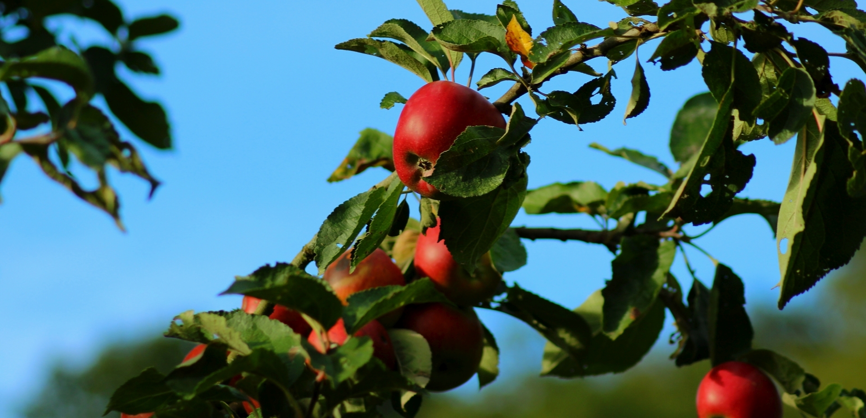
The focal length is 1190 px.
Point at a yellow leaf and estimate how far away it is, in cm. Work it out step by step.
Pixel: (519, 41)
Opposite edges: (511, 16), (531, 67)
Size in pixels = √((531 − 511)² + (67 − 16)²) = 55 px
Actual size ≈ 3.5 cm
Depth = focal length × actual size ÷ size in pixels = 1190 × 3.5 ÷ 55 = 75.7 cm
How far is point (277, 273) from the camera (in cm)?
66.1
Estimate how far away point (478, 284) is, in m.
0.964
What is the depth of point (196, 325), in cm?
70.3
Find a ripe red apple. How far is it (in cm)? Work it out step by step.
Pixel: (436, 129)
Opposite edges: (398, 175), (470, 88)
Size in pixels = √((470 − 398)² + (175 − 88)²) = 113 px
Actual size ≈ 7.1 cm
Depth = focal length × actual size ÷ size in pixels = 1190 × 7.1 ÷ 113 = 74.8 cm
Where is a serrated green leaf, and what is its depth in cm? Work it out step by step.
Pixel: (291, 291)
Opposite edges: (237, 277), (342, 307)
Size in pixels = √((342 − 237)² + (307 − 277)²) = 109 px
Actual size ≈ 6.2 cm
Depth = focal length × actual size ÷ size in pixels = 1190 × 6.2 ÷ 109 = 67.7 cm
